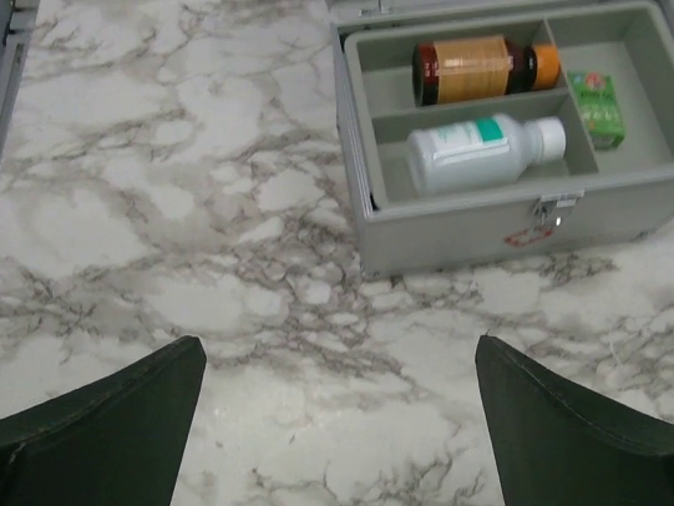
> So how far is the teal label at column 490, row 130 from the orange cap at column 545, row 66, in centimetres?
Roughly 7.8cm.
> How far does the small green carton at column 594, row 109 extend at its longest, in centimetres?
Roughly 5.9cm.
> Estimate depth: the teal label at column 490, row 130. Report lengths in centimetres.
Roughly 31.0cm.
